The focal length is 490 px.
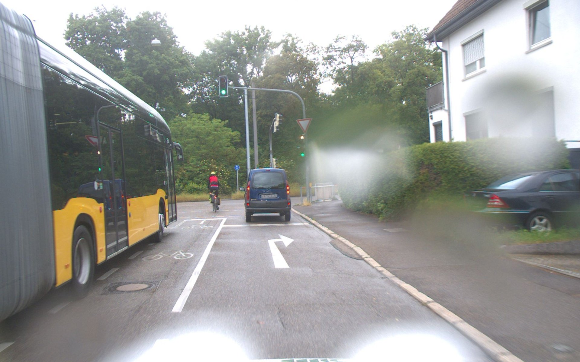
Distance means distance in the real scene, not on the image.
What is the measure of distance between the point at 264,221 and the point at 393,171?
5.11 metres

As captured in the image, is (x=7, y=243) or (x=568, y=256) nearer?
(x=7, y=243)

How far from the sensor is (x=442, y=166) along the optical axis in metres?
12.4

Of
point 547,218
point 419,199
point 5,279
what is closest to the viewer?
point 5,279

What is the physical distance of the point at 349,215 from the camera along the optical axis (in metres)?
18.0

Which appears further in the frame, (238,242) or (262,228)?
(262,228)

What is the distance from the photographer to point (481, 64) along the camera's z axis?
63.8ft

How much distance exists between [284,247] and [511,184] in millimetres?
5023

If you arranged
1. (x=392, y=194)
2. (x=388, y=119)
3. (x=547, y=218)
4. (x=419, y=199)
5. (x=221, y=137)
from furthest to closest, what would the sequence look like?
1. (x=388, y=119)
2. (x=221, y=137)
3. (x=392, y=194)
4. (x=419, y=199)
5. (x=547, y=218)

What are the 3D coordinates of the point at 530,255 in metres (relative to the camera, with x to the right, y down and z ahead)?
(4.34, 1.37, 8.96)

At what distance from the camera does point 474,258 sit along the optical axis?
346 inches

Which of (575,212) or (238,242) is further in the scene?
(238,242)

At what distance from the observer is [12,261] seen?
15.3 ft

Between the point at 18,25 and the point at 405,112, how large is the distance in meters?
45.7

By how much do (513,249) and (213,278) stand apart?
5652 mm

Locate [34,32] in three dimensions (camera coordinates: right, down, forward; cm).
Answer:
(-300, -160, 561)

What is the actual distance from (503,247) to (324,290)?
387 centimetres

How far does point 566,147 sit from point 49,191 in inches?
495

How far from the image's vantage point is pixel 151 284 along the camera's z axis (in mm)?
7188

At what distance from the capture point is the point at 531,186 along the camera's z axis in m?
10.1

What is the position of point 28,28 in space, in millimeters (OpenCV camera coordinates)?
(-2999, -1612, 5493)

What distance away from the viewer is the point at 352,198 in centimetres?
1972

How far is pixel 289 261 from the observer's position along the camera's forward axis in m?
8.87
